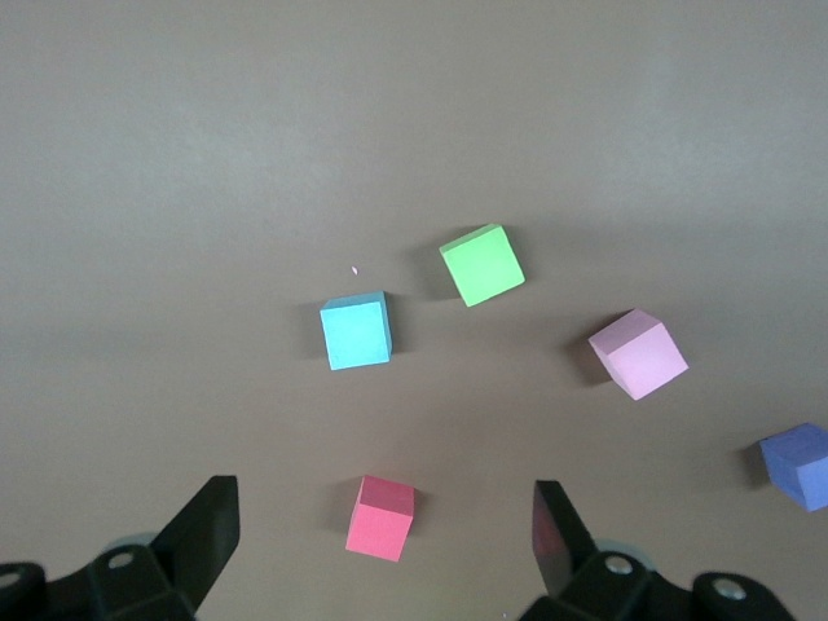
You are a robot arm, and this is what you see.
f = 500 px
[INFO] line length the pink block @ 383,511 to the purple block @ 795,453 (centimeters): 46
[INFO] the pink block @ 383,511 distance to camera (centimeters): 54
[INFO] the pink block @ 383,511 measured width (centimeters): 6
